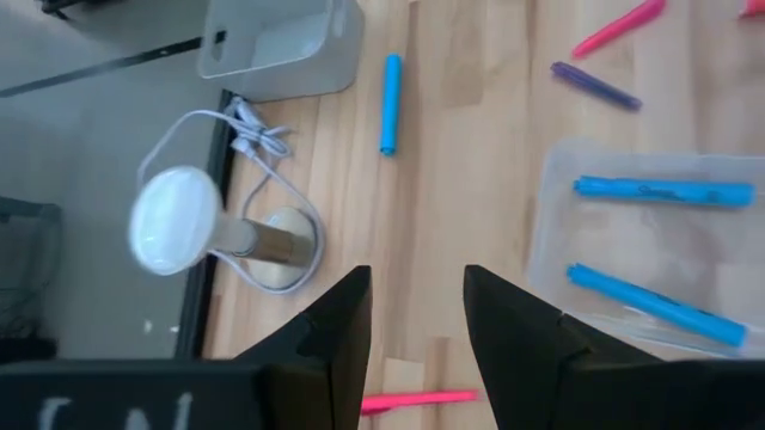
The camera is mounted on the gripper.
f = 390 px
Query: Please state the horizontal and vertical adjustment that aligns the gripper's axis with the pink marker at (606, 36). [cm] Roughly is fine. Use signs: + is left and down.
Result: [-20, -9]
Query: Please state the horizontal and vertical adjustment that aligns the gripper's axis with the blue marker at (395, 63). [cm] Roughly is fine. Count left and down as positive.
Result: [0, -7]
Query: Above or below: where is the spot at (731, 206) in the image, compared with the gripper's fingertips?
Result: above
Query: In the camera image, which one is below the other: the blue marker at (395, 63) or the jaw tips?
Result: the jaw tips
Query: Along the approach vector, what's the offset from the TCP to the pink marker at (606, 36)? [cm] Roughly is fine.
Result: 31
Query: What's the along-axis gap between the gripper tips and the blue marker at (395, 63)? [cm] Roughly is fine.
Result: 38
